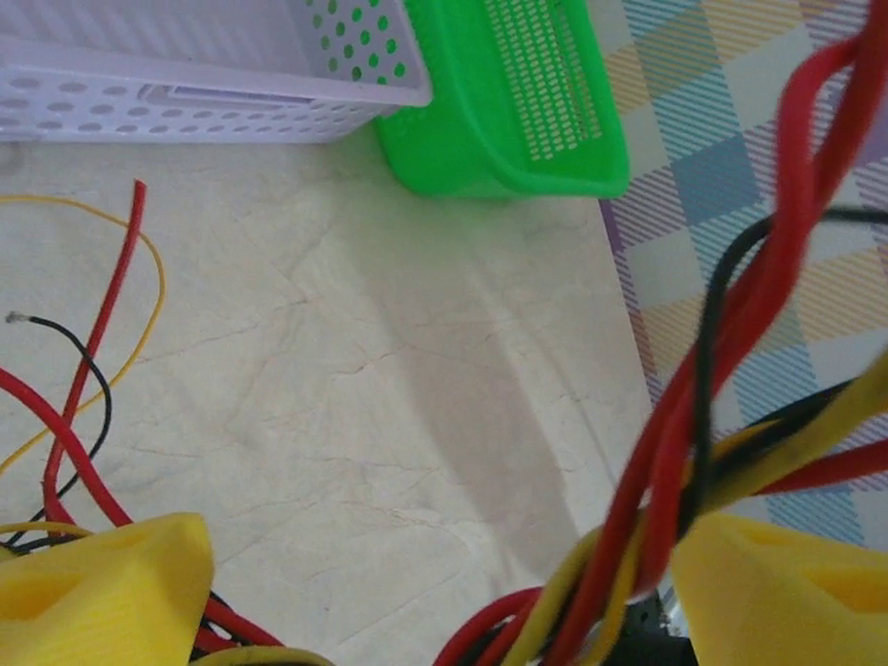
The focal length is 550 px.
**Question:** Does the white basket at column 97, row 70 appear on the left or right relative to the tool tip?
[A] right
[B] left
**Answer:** B

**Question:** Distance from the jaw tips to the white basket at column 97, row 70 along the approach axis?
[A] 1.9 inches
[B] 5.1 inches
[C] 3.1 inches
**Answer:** B

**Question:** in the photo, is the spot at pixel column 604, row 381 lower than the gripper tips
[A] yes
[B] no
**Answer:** B

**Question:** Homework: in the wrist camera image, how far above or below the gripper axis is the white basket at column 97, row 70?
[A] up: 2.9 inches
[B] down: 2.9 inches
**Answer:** A

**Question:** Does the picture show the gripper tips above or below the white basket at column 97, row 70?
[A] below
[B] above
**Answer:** A

